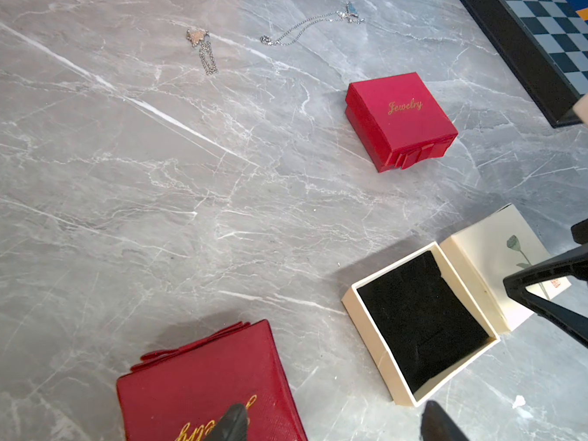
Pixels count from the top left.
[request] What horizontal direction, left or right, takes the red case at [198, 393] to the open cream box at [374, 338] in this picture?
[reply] right
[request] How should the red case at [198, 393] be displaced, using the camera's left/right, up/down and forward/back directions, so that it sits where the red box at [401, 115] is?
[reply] right by 141 millimetres; up by 199 millimetres; forward by 121 millimetres
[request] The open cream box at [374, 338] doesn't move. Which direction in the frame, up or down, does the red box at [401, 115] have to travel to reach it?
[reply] down
